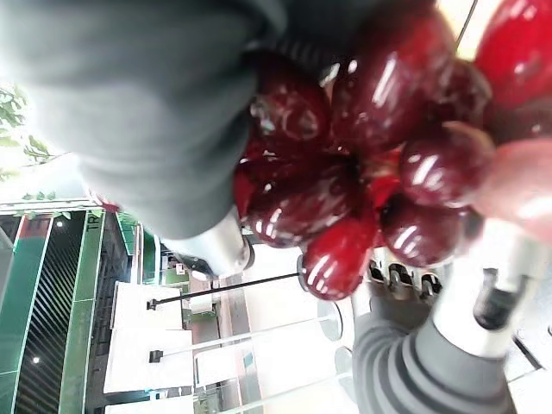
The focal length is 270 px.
- Does the spot at pixel (509, 65) lie beyond 200 millimetres of the camera? Reply YES or NO.
- NO
- Does the spot at pixel (470, 339) lie beyond 200 millimetres of the camera? Reply YES or NO.
- NO
- Does the spot at pixel (291, 221) lie beyond 100 millimetres of the camera? Reply YES or NO.
- NO
- Does the spot at pixel (169, 361) lie beyond 800 millimetres of the camera? Reply YES or NO.
- YES
- Does the spot at pixel (373, 28) lie beyond 90 millimetres of the camera? Reply YES or NO.
- NO
